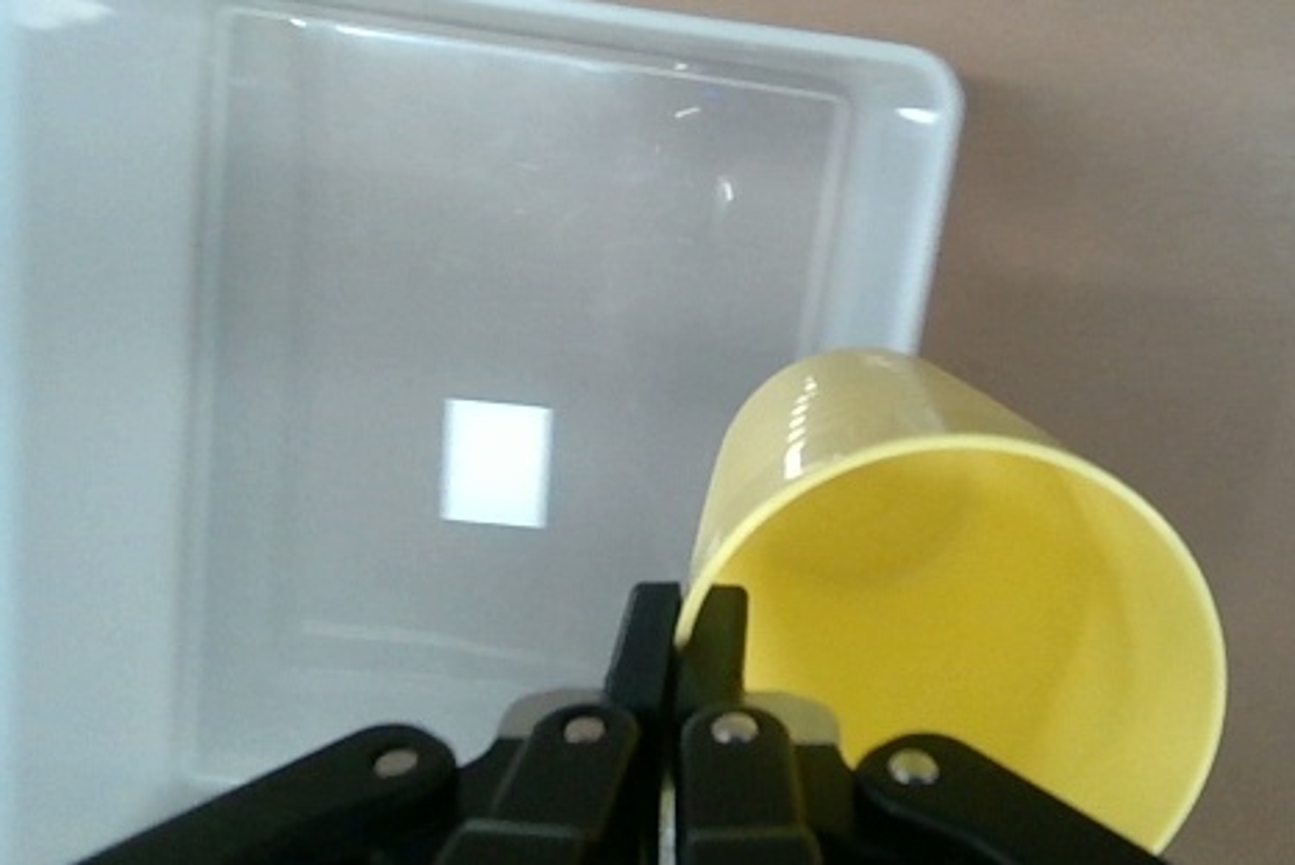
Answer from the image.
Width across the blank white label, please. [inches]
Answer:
1.5
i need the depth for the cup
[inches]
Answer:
8.7
